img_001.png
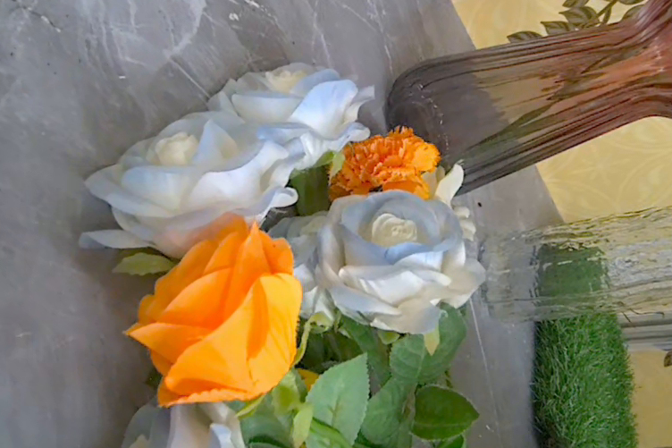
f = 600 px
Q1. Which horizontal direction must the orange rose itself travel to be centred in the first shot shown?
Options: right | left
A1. right

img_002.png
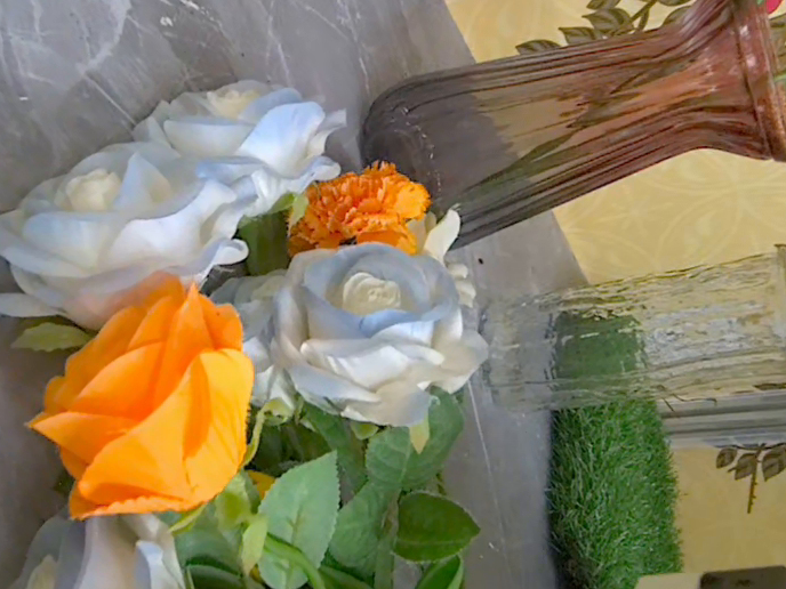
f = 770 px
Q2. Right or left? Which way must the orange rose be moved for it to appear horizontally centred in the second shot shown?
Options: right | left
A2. right

